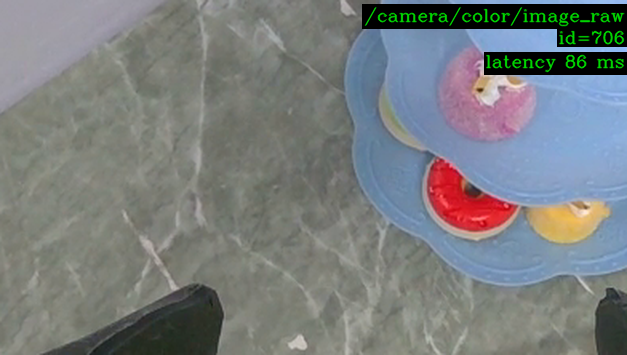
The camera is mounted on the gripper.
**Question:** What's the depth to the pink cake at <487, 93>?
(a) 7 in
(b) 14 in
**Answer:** (b)

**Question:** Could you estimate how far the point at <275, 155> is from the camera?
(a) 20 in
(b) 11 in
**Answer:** (a)

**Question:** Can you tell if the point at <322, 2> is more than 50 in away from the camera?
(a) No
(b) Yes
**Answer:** (a)

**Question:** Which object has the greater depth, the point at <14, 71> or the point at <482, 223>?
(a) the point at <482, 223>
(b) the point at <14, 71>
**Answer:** (b)

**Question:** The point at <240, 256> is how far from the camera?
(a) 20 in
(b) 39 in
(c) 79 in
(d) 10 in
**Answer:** (a)

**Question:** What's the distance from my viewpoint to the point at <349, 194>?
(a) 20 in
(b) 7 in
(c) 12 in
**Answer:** (a)

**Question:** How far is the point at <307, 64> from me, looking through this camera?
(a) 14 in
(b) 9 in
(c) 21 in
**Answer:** (c)

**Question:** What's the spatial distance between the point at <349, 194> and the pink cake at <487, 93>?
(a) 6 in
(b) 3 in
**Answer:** (a)

